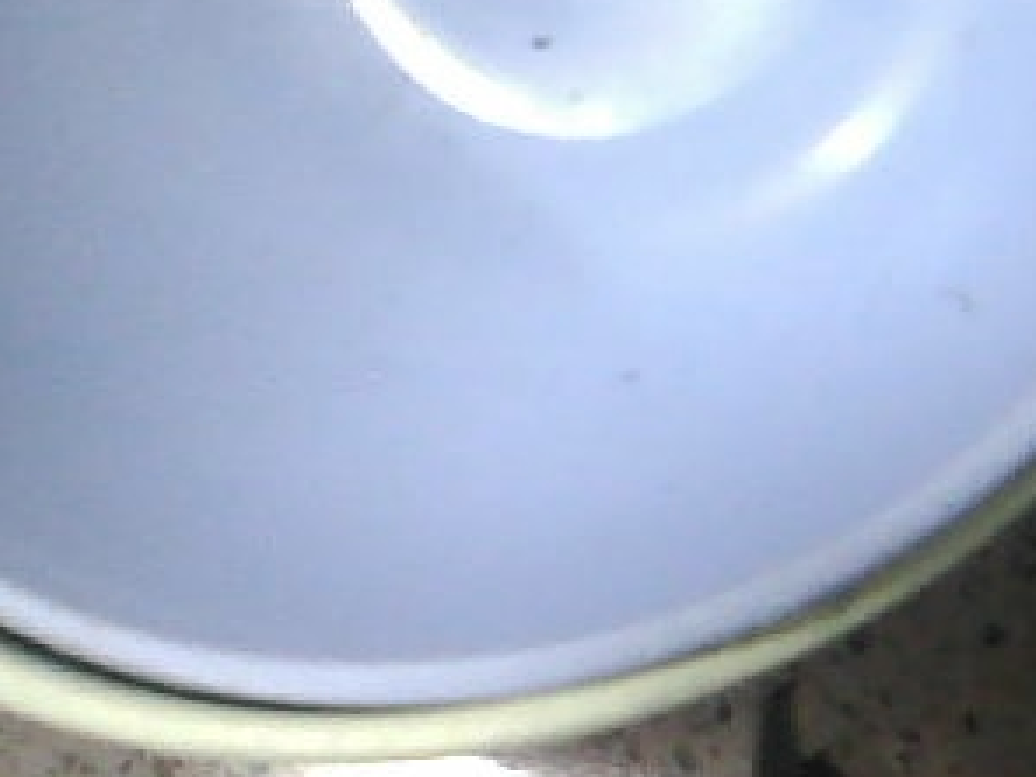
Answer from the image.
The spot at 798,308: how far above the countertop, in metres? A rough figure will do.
0.03

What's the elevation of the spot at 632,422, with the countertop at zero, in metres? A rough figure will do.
0.03

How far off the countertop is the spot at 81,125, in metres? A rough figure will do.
0.03

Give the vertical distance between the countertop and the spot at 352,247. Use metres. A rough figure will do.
0.02

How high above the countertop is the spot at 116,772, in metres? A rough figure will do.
0.00

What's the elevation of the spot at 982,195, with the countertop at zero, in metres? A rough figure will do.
0.03

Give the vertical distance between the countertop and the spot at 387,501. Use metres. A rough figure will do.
0.04

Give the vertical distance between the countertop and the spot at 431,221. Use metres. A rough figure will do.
0.02

